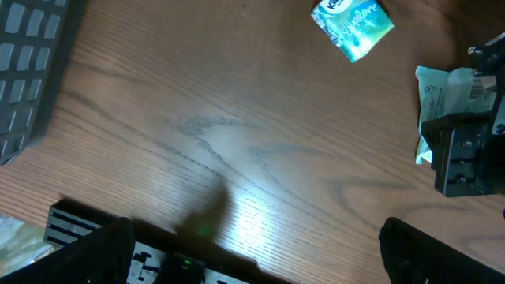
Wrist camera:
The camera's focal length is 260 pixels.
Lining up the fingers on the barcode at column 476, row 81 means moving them 25.9 cm right and 0.6 cm up.
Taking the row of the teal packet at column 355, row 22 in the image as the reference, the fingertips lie below it.
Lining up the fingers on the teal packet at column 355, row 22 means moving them 10.8 cm right and 6.8 cm up.
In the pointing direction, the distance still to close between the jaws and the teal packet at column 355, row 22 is 22.7 cm.
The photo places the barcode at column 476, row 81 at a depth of 29.5 cm.
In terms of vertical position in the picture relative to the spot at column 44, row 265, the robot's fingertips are further up.
